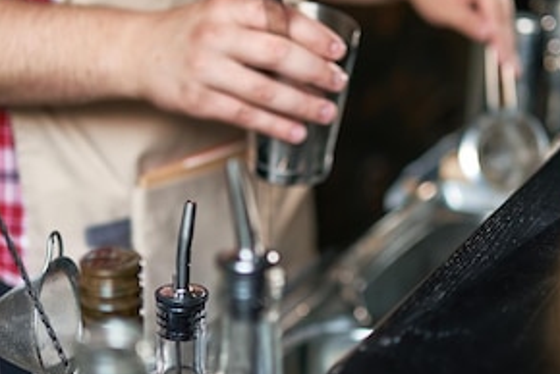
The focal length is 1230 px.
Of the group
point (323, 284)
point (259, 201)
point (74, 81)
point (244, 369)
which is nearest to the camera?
point (244, 369)

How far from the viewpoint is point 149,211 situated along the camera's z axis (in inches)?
50.6

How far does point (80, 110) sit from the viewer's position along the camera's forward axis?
128cm

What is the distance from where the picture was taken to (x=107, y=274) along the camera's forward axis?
562 millimetres

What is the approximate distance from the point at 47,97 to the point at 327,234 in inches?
91.0

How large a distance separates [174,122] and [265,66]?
0.27 metres

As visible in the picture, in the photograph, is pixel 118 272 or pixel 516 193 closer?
pixel 118 272

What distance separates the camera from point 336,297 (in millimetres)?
1702

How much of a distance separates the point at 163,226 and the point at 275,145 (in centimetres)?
19

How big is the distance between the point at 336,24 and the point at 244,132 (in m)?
0.27

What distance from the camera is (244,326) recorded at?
527 millimetres

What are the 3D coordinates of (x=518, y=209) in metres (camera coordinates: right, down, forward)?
(0.17, 0.02, 0.86)

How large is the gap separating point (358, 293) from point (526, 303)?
3.36 ft

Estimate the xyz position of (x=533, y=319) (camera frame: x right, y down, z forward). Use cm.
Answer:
(14, 7, 67)

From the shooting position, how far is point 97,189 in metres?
1.29

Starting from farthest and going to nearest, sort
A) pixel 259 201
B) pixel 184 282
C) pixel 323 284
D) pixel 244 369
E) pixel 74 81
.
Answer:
pixel 323 284
pixel 259 201
pixel 74 81
pixel 184 282
pixel 244 369

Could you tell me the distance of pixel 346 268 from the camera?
1741 mm

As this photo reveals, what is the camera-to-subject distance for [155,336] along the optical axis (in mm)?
715

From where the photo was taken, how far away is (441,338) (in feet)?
2.10

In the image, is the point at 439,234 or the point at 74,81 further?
the point at 439,234

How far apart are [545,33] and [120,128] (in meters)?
0.94

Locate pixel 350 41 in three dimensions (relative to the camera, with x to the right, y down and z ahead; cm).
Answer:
(7, -14, 116)

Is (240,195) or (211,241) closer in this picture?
(240,195)
